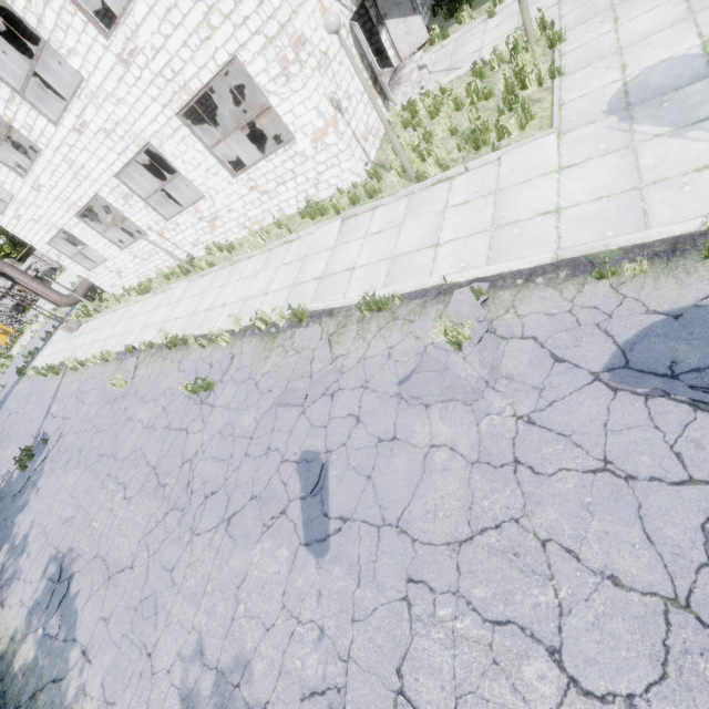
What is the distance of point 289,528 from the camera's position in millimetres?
5172

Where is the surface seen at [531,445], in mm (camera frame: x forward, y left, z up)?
(3936, -1962, -1015)

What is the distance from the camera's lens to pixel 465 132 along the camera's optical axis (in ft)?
27.2

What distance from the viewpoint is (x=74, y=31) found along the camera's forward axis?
8648 millimetres

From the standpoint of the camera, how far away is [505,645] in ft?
10.4

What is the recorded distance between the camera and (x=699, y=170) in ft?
14.9

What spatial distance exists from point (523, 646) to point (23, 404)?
25.6 meters

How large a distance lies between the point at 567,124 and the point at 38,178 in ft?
59.0

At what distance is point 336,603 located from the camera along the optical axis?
13.9 feet

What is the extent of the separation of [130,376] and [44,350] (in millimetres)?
18769

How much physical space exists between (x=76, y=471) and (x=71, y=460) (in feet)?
3.37

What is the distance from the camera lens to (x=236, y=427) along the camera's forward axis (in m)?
7.24

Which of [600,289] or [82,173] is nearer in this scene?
[600,289]

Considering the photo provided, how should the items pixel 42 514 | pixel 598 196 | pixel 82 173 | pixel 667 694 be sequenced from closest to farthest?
pixel 667 694, pixel 598 196, pixel 42 514, pixel 82 173

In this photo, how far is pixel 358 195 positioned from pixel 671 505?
915cm

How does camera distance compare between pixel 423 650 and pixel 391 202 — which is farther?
pixel 391 202

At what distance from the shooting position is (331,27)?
20.3ft

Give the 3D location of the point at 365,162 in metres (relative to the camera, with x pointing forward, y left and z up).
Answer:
(10.08, -0.30, 5.46)

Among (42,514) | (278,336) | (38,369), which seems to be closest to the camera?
(278,336)

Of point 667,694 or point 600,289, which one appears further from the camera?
point 600,289

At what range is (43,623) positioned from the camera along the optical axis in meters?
7.35

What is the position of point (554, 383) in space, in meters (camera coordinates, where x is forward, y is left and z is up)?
(4.14, -2.34, -0.34)

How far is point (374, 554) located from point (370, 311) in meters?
4.08
